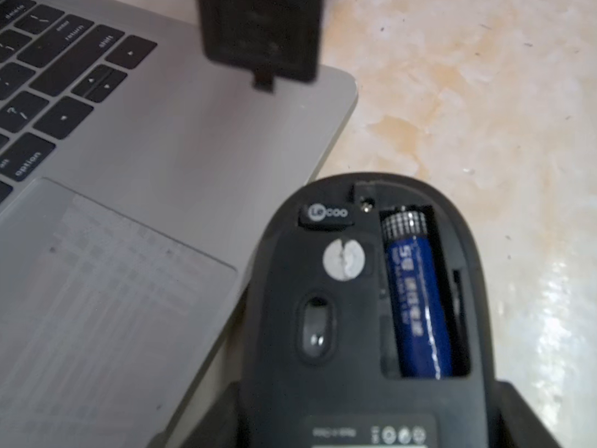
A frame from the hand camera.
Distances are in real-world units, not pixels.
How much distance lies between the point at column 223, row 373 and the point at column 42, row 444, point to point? Approximately 0.046 meters.
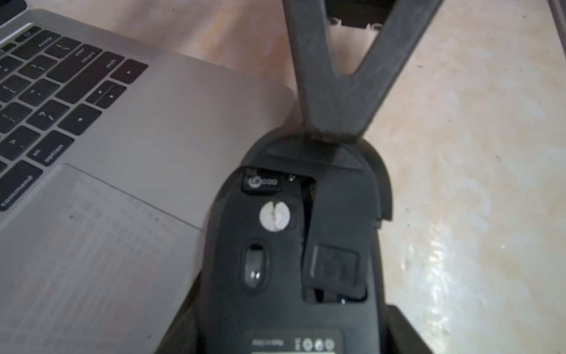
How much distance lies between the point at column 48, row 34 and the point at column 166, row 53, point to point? Approximately 0.088 meters.
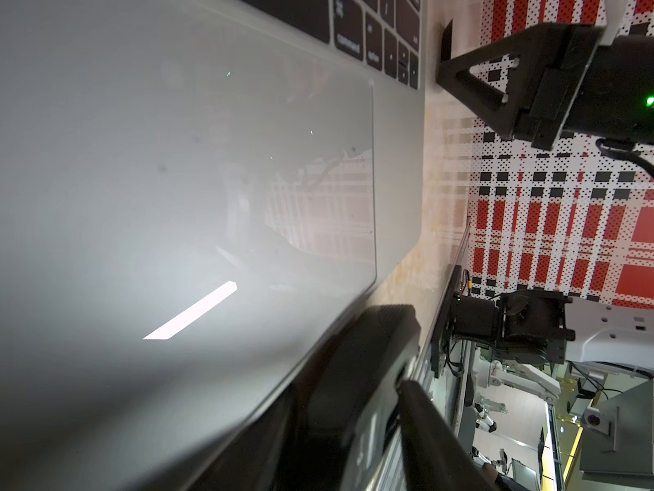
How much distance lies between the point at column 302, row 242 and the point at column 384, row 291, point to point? Approximately 0.096 meters.
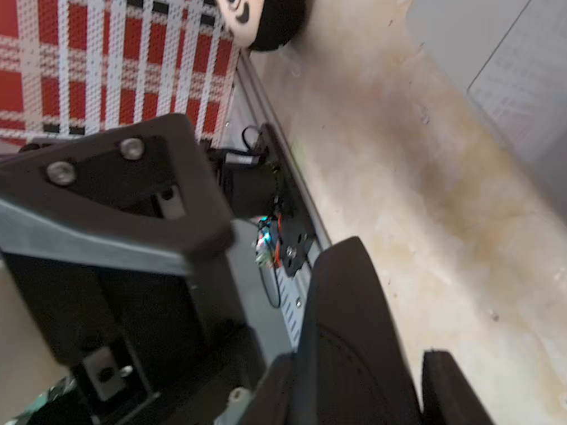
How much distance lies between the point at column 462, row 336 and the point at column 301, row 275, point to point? Approximately 0.220 meters.
